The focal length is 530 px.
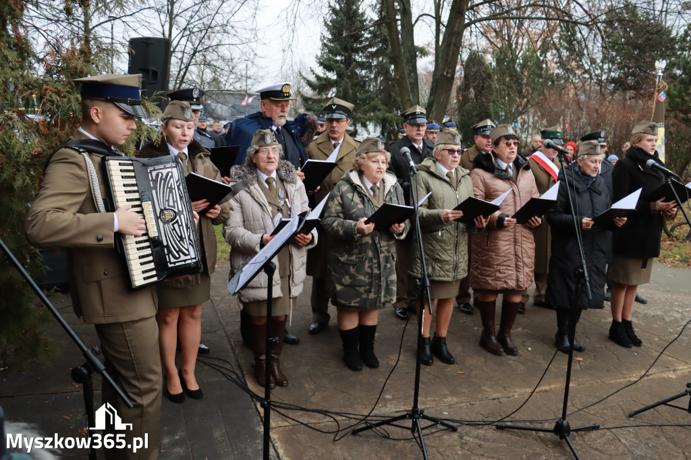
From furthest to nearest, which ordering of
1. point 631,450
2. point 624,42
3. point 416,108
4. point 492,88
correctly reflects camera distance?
point 492,88 > point 624,42 > point 416,108 > point 631,450

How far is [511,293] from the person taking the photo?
5160 millimetres

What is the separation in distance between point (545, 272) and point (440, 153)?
2692 mm

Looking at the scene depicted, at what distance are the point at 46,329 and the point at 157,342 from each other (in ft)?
6.50

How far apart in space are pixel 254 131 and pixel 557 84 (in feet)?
54.9

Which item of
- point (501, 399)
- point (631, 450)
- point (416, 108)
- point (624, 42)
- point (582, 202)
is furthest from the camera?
point (624, 42)

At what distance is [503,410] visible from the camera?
13.5ft

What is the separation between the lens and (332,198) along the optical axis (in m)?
4.55

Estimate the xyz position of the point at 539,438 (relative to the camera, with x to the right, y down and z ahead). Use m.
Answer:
(1.36, 1.46, 3.71)

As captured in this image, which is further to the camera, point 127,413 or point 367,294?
point 367,294

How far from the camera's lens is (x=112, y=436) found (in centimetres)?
292

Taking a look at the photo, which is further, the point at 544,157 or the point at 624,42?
the point at 624,42

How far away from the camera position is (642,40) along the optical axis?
10344 millimetres

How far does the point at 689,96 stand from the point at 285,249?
11.5 metres

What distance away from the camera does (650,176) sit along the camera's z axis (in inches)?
212

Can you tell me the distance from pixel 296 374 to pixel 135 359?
2005 millimetres

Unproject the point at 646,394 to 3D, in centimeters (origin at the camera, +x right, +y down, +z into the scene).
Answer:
(253, 139, 446)

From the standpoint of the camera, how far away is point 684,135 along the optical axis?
12906mm

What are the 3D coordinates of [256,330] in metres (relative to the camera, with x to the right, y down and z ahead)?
(-0.72, 0.82, 4.32)

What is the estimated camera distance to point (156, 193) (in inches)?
107

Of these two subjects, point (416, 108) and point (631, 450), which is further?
point (416, 108)

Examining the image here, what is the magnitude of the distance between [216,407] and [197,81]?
17316 millimetres

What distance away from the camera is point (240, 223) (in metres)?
4.21
